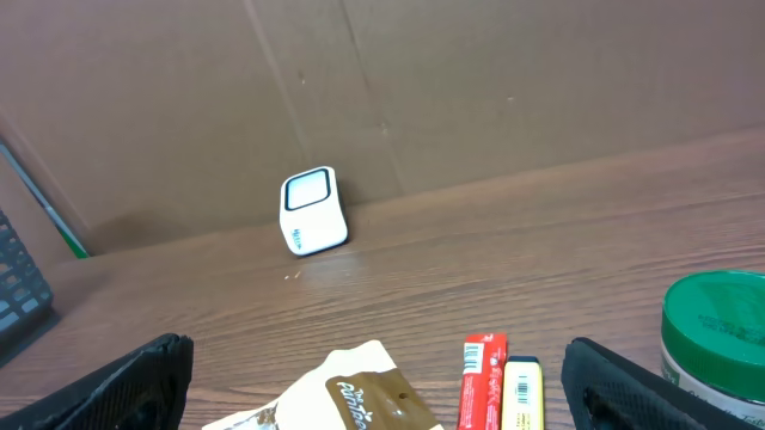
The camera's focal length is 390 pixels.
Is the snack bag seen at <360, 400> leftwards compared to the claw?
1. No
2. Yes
2. Yes
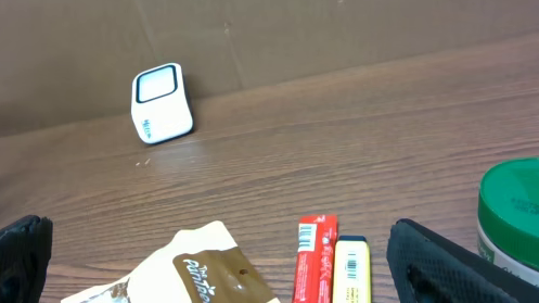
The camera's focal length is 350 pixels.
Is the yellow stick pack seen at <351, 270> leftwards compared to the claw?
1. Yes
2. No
2. No
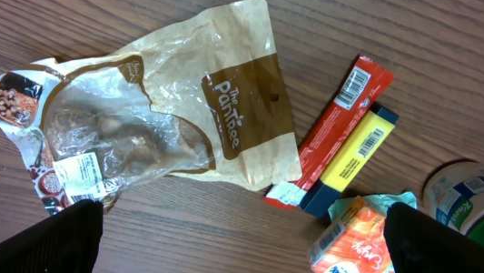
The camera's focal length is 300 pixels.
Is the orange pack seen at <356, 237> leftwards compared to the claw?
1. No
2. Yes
1. No
